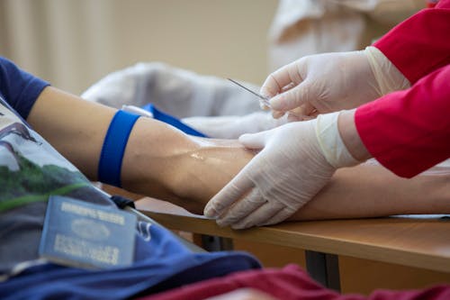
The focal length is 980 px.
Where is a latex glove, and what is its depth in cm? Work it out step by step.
Location: (282, 172)
Edges: (217, 221), (337, 131)
Size in the image = √((337 - 217)² + (221 - 131)²) = 150 px
Real size ≈ 21.0 cm
Distance = focal length × real size / size in the image = 980 × 21.0 / 150 = 137.2 cm
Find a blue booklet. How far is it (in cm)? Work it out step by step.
Location: (87, 234)
Edges: (44, 227), (134, 243)
Size in the image = √((134 - 44)² + (243 - 227)²) = 91 px
Real size ≈ 10.9 cm
Distance = focal length × real size / size in the image = 980 × 10.9 / 91 = 117.4 cm
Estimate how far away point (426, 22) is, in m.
1.516
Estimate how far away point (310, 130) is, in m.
1.352
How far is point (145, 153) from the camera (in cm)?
148.0
